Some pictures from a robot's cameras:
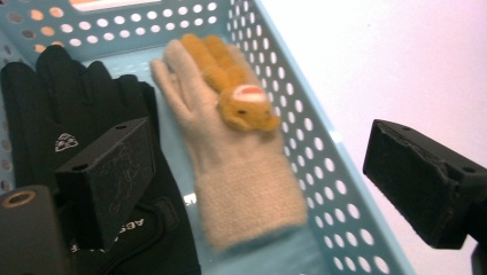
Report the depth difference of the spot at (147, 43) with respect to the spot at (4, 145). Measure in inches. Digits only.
3.5
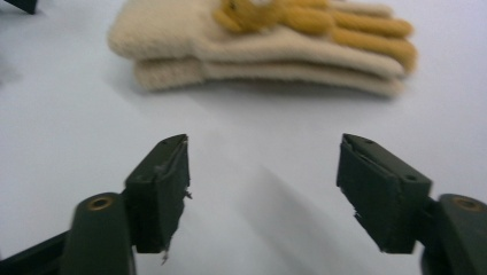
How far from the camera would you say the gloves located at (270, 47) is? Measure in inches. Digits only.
6.0
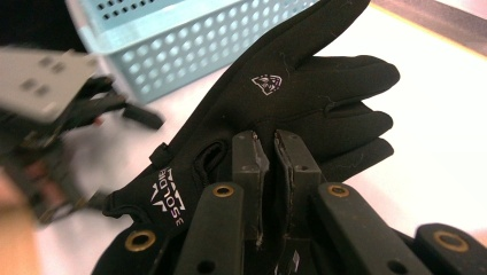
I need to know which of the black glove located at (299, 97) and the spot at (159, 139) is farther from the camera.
spot at (159, 139)
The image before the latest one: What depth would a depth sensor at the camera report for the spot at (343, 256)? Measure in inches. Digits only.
4.8
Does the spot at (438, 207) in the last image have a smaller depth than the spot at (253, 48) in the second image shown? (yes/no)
No
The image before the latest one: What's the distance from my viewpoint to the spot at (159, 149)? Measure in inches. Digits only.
3.3
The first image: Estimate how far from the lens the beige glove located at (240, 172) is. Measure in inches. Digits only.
6.8
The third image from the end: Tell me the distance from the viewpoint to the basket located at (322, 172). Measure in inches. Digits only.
6.6
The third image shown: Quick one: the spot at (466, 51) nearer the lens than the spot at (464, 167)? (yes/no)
No
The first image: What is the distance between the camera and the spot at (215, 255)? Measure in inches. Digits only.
7.2
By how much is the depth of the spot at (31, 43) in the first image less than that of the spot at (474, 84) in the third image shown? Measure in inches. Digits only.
2.6
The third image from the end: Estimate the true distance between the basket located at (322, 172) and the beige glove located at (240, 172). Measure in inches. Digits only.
2.2
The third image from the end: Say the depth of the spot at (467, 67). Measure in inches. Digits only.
12.6
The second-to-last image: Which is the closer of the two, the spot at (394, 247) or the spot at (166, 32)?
spot at (394, 247)
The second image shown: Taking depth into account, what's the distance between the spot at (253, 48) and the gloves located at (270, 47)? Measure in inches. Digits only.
0.4
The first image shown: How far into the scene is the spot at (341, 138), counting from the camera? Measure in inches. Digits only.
9.8
